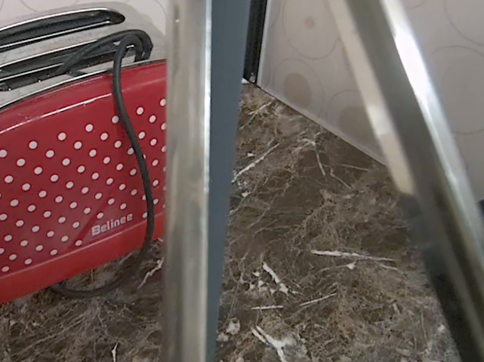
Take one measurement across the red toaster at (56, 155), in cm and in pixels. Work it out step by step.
True size ≈ 23.5 cm
Endpoints: (12, 24), (95, 267)
Size in pixels = √((95 − 12)² + (267 − 24)²) = 257 px
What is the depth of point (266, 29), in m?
0.825
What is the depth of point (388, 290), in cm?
49.9
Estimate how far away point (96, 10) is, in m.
0.521
